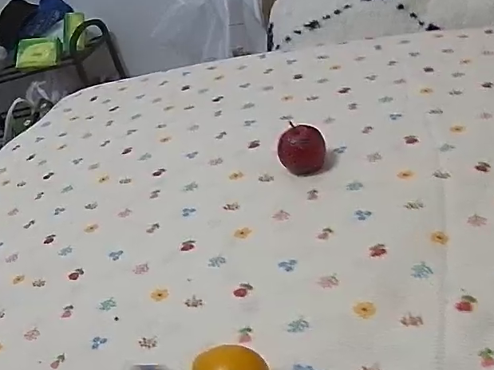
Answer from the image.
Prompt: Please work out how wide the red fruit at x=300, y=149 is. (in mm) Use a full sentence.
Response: In reality, the red fruit at x=300, y=149 is 24 mm wide.

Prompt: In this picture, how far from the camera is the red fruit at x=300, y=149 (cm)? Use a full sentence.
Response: The range from the camera to the red fruit at x=300, y=149 is 28.5 cm.

